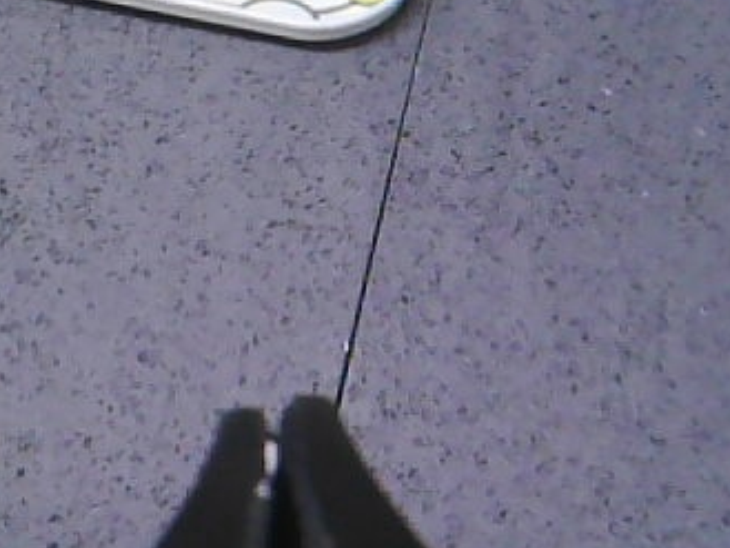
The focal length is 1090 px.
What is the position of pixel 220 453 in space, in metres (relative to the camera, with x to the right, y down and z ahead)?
(-0.013, 0.016, 0.101)

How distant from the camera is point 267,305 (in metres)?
0.323

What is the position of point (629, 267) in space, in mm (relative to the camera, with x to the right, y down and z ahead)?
(78, -2, 337)

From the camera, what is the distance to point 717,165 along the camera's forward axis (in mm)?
359

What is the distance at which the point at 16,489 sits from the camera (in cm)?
29.0

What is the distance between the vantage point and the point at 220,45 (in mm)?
380

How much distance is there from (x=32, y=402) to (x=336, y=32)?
0.160 meters

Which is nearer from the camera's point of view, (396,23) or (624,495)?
(624,495)

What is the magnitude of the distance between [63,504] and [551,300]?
0.150 metres

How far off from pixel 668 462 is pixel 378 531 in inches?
9.12

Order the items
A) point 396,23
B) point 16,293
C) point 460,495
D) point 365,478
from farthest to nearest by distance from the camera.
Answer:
1. point 396,23
2. point 16,293
3. point 460,495
4. point 365,478

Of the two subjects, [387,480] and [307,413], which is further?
[387,480]

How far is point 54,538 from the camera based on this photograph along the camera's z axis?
284 millimetres

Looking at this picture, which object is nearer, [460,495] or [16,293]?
[460,495]

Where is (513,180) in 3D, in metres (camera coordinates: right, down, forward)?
(0.047, -0.030, 0.353)

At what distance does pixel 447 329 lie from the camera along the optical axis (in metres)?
0.322

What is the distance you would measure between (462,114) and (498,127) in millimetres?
13

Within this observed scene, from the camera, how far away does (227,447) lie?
0.339 feet

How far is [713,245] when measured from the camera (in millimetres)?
342

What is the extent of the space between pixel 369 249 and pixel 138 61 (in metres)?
0.112

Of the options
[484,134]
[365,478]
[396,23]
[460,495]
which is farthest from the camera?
[396,23]

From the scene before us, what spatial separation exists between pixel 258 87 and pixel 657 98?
5.28 inches

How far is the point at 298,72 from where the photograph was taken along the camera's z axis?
1.228ft
